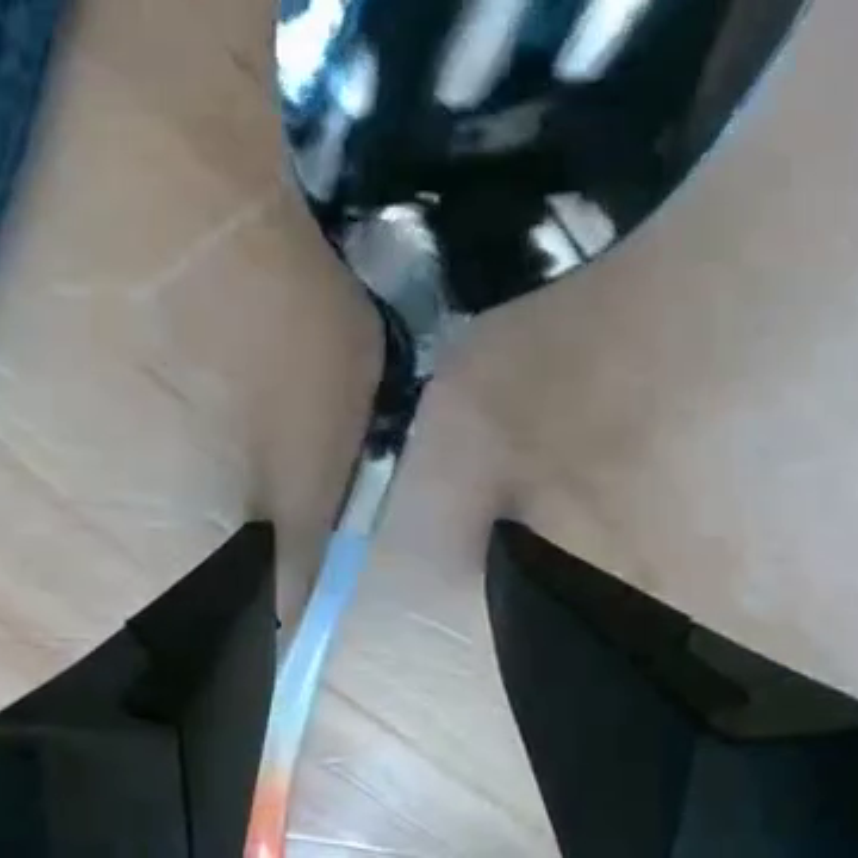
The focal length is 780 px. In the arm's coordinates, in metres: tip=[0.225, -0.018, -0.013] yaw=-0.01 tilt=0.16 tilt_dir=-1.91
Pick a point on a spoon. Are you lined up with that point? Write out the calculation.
Spoon: at (377, 284)
Spot straight below the gripper: (390, 564)
Gap right in the picture ≈ -0.003 m
Gap up in the picture ≈ 0.041 m
Picture right, in the arm's axes = (cos(yaw), sin(yaw)) = (cos(-0.01), sin(-0.01)) = (1.000, -0.010)
Picture up, in the arm's axes = (-sin(yaw), cos(yaw)) = (0.010, 1.000)
Move = gap right · picture right + gap up · picture up = -0.003 · (1.000, -0.010) + 0.041 · (0.010, 1.000) = (-0.003, 0.041) m
Goal = tip + move = (0.225, -0.018) + (-0.003, 0.041) = (0.222, 0.023) m
Length of the move = √((-0.003)² + 0.041²) = 0.041 m
Lined up (within 0.02 m)? 0.041 ≥ 0.02, so no
